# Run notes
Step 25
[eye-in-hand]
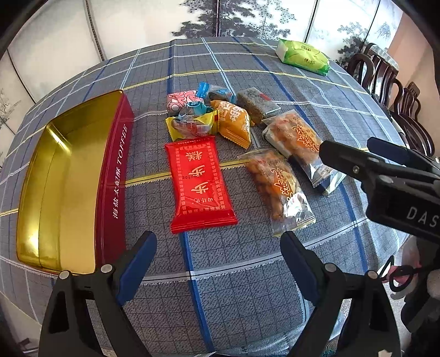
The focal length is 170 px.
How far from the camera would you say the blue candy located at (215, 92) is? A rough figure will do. Roughly 21 cm.
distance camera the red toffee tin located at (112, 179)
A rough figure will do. About 15 cm from the camera.
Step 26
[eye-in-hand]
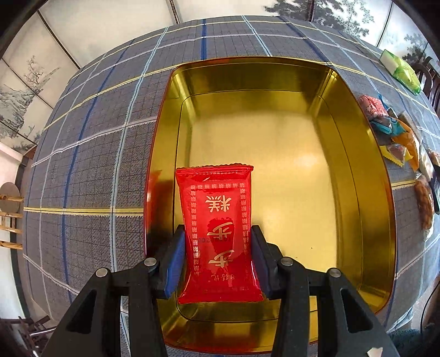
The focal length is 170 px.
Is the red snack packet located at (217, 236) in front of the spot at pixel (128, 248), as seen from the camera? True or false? true
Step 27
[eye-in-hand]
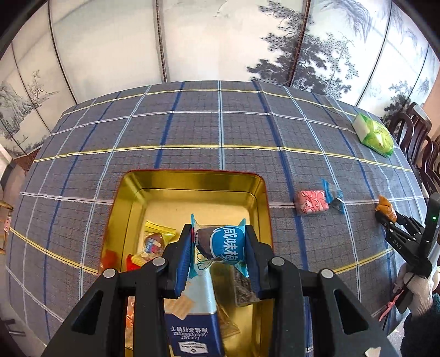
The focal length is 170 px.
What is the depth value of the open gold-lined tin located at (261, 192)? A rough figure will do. Depth: 19 cm.
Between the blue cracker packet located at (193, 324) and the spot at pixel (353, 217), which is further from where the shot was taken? The more distant is the spot at pixel (353, 217).
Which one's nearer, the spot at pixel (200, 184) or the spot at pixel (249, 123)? The nearer one is the spot at pixel (200, 184).
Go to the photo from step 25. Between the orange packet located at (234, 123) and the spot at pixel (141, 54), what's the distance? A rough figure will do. I get 42 cm.
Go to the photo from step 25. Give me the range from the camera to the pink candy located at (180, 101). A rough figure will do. That's 20 cm.
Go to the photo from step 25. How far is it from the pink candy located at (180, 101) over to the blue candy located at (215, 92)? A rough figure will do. Roughly 5 cm in a straight line.
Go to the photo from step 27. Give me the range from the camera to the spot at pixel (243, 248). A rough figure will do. I'd estimate 10 cm.
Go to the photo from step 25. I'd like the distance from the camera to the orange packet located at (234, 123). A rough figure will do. It's 18 cm away.
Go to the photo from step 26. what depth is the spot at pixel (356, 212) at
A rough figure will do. It's about 12 cm away.
